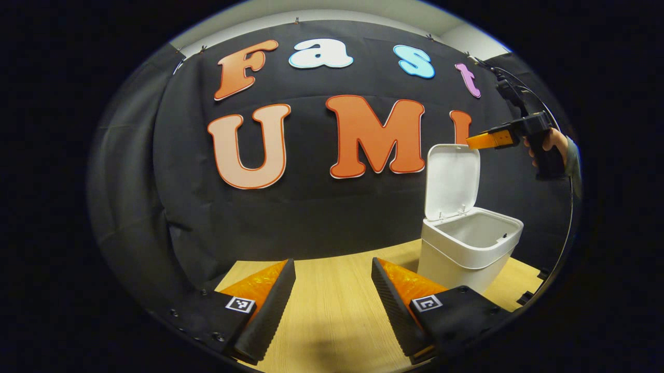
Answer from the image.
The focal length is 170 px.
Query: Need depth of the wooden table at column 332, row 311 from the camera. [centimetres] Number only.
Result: 32.9
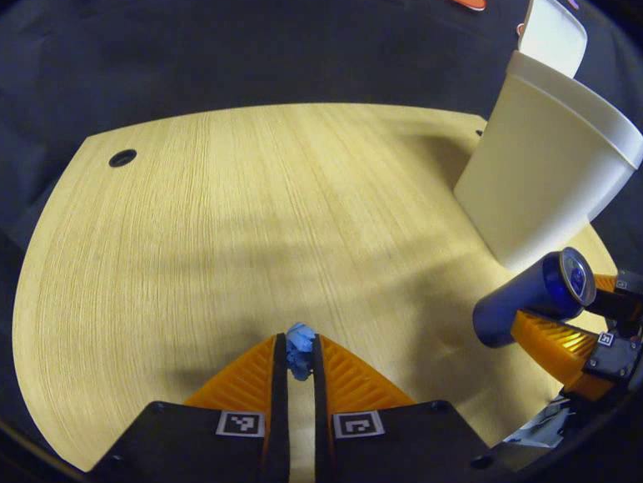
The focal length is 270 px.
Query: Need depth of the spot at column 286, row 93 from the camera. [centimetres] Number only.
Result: 44.0
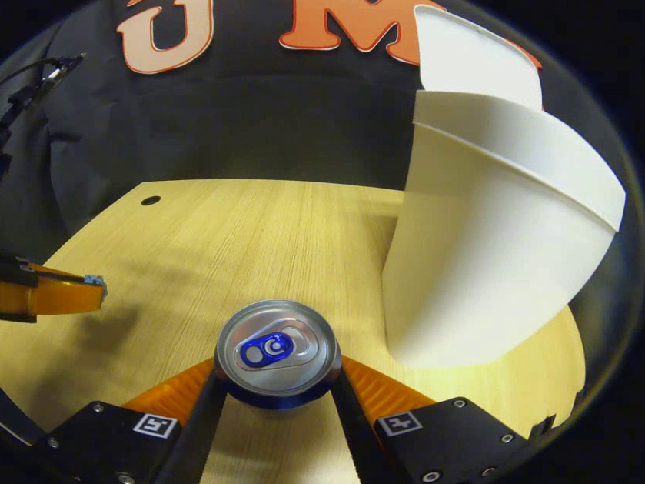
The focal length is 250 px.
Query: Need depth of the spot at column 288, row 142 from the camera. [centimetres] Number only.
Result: 54.9
